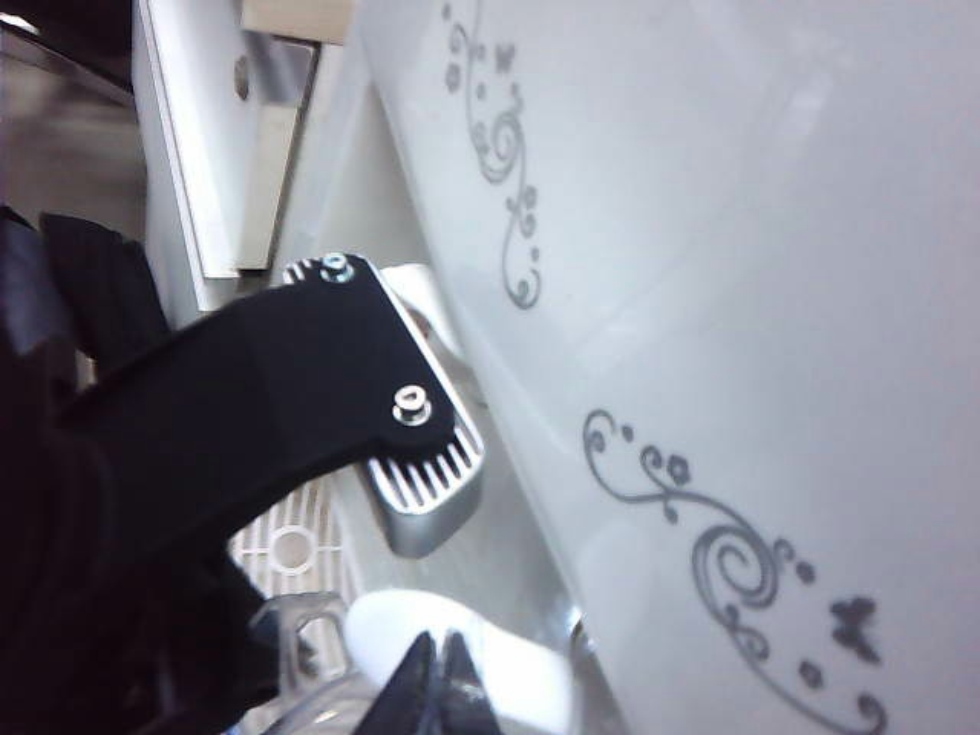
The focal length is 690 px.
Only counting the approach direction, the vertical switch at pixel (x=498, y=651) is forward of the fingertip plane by 0.020 m.
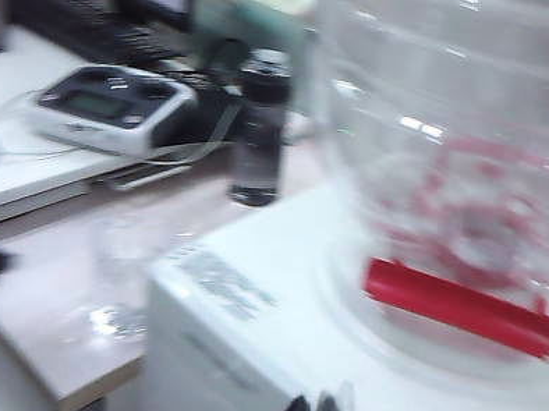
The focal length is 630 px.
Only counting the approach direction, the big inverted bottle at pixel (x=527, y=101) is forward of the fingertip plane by 0.167 m.
